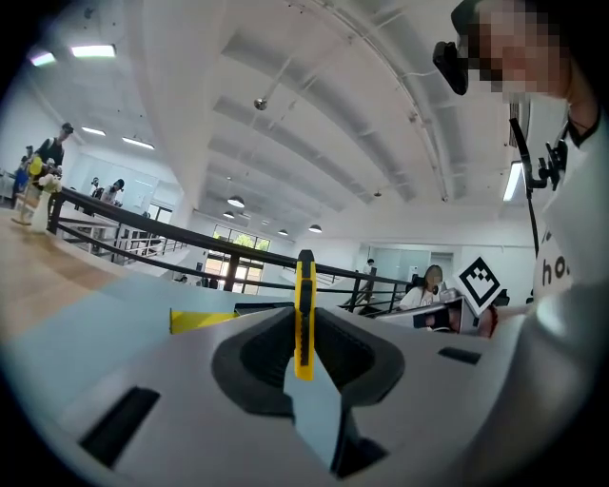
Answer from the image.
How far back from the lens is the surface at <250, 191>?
17.0 feet
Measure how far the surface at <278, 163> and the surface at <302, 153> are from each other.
3.2 feet
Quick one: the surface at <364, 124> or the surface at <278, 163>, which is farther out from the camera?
the surface at <278, 163>
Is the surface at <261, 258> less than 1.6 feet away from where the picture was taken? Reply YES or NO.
NO
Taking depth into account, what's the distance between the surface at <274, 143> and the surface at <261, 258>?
11.2 feet
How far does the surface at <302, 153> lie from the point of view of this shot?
10.6 feet
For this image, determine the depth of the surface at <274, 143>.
10.3 feet
